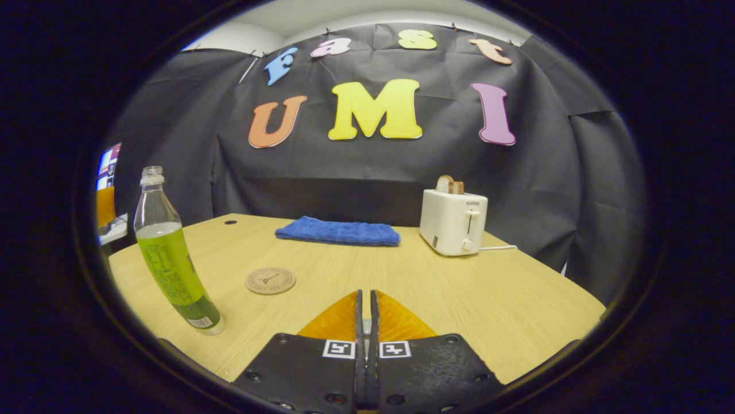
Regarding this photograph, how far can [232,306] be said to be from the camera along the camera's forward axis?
16.8 centimetres

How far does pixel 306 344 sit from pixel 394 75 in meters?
0.864

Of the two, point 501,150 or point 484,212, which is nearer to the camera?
point 484,212

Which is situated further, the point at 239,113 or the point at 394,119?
the point at 239,113

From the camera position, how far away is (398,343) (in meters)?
0.066

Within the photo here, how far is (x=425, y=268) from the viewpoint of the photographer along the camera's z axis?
13.59 inches

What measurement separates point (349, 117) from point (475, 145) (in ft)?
1.568

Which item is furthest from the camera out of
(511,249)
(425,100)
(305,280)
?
(425,100)

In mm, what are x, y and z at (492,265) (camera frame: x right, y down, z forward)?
(281, 138, 333)

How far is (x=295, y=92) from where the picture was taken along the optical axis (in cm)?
63.9

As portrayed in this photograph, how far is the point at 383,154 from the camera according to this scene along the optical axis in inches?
23.92

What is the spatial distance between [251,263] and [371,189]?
18.24 inches

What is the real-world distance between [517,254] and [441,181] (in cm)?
33.3

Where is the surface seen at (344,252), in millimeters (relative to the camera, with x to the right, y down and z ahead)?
(-59, 109, 421)

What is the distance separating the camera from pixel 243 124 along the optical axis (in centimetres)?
69.0

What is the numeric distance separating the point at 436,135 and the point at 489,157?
0.209m

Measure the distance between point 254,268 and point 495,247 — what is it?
60.8cm

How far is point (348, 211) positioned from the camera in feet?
2.189

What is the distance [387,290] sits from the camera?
0.875 feet

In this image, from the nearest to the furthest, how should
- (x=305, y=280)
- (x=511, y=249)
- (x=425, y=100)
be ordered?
(x=305, y=280)
(x=511, y=249)
(x=425, y=100)

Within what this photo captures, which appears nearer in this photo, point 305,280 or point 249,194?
point 305,280

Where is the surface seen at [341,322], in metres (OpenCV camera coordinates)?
(-0.016, 0.076, 0.091)

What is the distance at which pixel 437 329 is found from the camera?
0.554 feet
